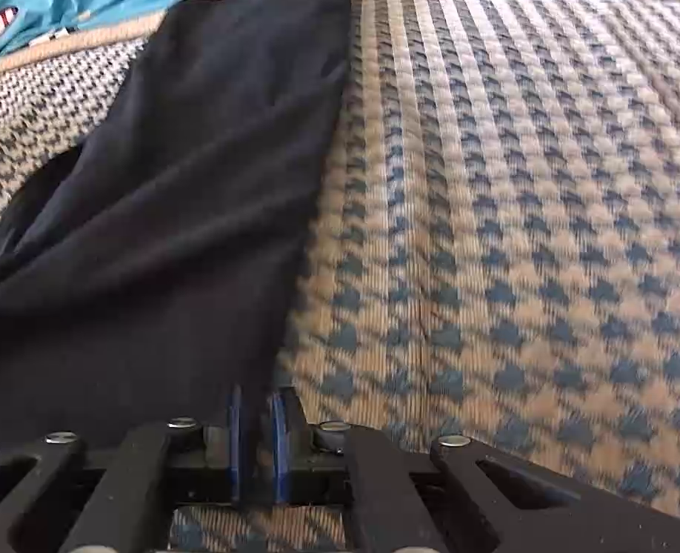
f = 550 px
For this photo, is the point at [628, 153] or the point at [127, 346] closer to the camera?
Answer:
The point at [127, 346]
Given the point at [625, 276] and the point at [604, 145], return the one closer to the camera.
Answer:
The point at [625, 276]
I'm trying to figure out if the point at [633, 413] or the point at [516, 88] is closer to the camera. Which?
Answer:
The point at [633, 413]
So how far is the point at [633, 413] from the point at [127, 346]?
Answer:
0.213 m
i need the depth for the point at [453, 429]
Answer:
0.193 m
